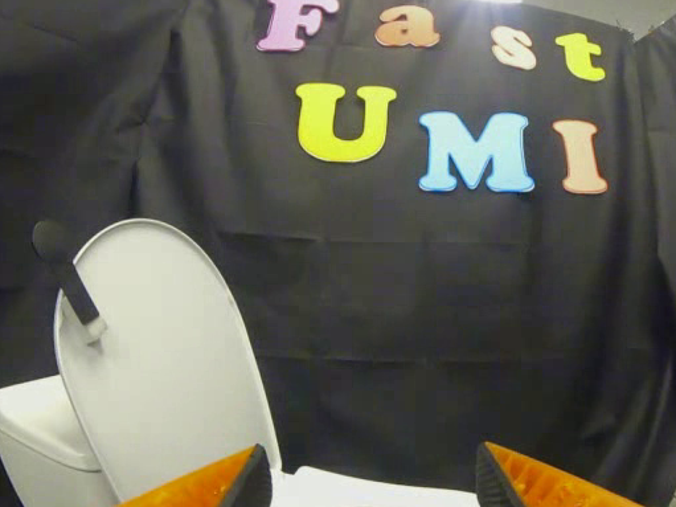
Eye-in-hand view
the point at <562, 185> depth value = 3.9 ft
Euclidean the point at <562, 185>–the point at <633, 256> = 1.1 ft
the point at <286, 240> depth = 4.1 ft
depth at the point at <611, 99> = 4.0 ft
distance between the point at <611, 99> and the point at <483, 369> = 3.8 ft
